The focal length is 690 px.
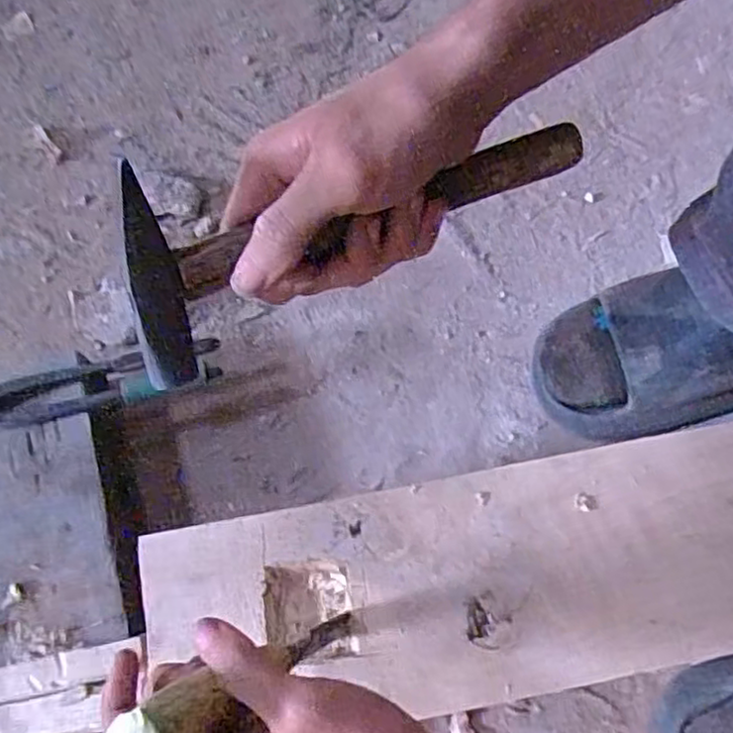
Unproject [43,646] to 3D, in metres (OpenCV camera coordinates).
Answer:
(-0.220, 0.190, 0.470)

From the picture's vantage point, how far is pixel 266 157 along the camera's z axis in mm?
275

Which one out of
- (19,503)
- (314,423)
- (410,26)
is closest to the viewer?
(19,503)

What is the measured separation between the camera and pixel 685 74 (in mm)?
736

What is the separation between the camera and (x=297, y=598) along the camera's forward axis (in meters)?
0.43

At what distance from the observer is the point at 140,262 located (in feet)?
0.87

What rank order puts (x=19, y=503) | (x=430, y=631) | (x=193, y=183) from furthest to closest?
(x=193, y=183), (x=19, y=503), (x=430, y=631)

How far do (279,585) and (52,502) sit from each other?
0.20 meters

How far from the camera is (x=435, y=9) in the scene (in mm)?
814

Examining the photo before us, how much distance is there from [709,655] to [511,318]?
0.32 meters

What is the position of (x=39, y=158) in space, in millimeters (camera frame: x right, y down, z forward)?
(-351, -222, 742)

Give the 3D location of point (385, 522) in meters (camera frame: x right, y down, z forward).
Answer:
(0.012, 0.100, 0.445)

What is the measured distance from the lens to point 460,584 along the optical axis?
16.91 inches

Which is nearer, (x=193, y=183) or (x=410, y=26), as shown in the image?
(x=193, y=183)

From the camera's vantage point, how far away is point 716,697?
413 mm

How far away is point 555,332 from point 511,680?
0.24 metres

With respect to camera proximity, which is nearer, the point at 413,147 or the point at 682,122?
the point at 413,147

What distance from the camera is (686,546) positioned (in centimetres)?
43.7

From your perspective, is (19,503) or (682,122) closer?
(19,503)

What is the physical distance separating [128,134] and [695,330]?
596 mm

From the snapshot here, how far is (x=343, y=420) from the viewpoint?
60.8 cm

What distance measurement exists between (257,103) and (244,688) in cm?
64.7

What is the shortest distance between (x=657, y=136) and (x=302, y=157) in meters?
0.57
